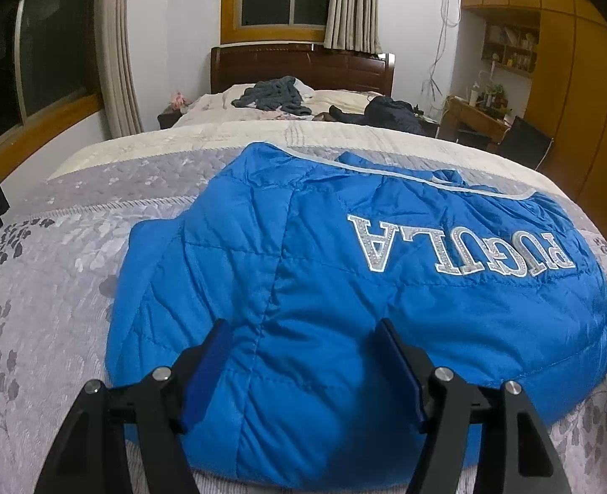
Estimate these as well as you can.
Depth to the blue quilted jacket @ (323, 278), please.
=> about 130 millimetres
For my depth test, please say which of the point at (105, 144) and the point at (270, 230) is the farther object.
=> the point at (105, 144)
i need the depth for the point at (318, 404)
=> about 91 millimetres
